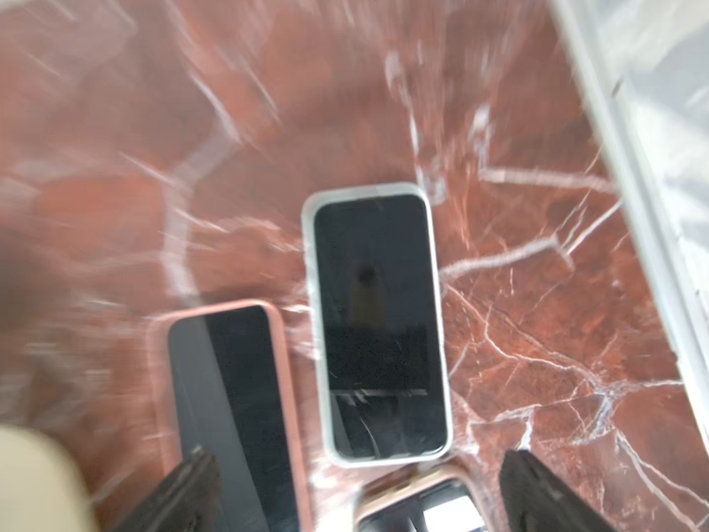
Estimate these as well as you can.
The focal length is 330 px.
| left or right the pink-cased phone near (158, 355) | left |
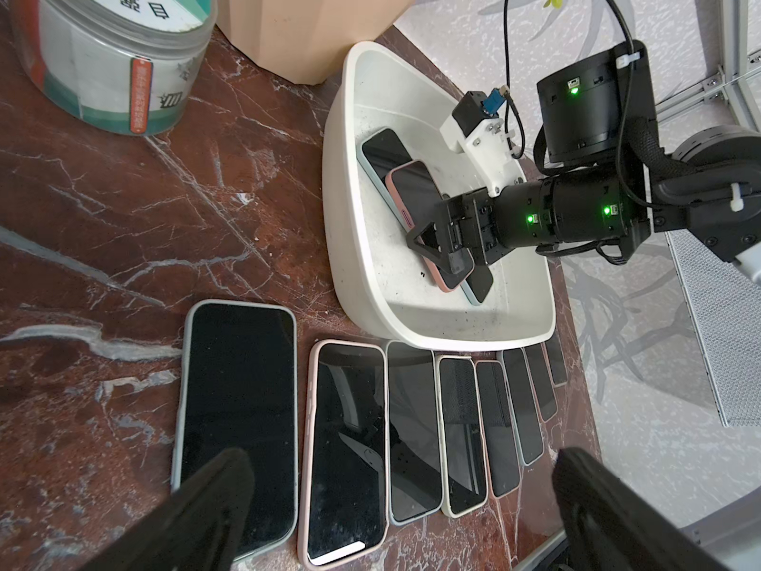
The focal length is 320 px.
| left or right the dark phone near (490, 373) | right |
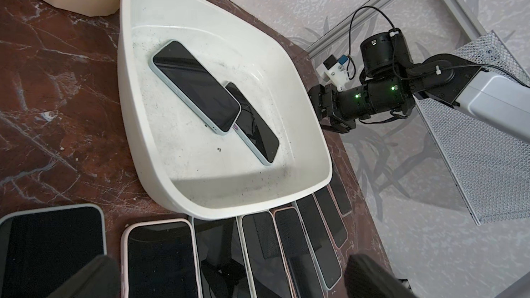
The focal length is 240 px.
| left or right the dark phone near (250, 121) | right |
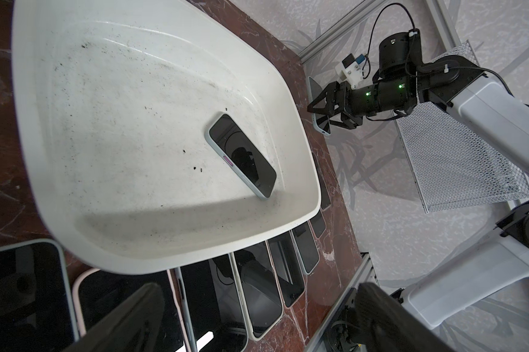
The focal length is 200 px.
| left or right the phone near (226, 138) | left |
